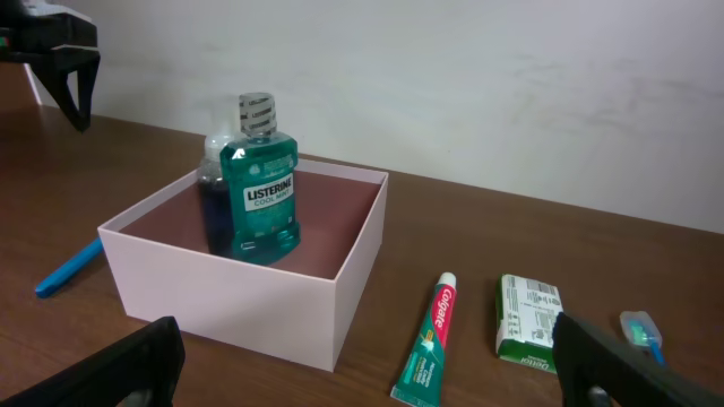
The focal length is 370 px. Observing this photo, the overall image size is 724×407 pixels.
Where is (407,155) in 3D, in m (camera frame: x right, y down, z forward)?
(0.084, -0.080, 0.630)

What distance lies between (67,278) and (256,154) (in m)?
0.22

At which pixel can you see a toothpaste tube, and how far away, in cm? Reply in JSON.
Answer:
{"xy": [430, 338], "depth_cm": 29.6}

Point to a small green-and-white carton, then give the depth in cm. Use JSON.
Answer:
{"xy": [528, 317], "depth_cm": 30.9}

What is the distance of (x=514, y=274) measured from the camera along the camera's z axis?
0.41 m

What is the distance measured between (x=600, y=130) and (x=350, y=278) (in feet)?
1.47

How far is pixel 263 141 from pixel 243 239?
3.92 inches

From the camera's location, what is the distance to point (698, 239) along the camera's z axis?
50.2cm

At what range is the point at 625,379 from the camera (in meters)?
0.07

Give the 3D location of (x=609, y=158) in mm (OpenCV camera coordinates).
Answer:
(363, -63, 528)

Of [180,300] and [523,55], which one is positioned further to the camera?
[523,55]

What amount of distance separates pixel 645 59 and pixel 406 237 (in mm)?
382

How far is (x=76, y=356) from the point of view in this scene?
0.928ft

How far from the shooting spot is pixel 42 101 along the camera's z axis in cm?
87.3

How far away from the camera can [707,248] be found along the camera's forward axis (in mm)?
482

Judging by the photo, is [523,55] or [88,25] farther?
[523,55]

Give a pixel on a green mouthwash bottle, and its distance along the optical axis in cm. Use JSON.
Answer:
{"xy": [263, 193], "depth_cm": 35.2}

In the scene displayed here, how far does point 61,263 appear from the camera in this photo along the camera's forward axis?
37.6 centimetres

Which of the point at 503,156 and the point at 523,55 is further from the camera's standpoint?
the point at 503,156

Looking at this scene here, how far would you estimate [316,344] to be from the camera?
0.27 m
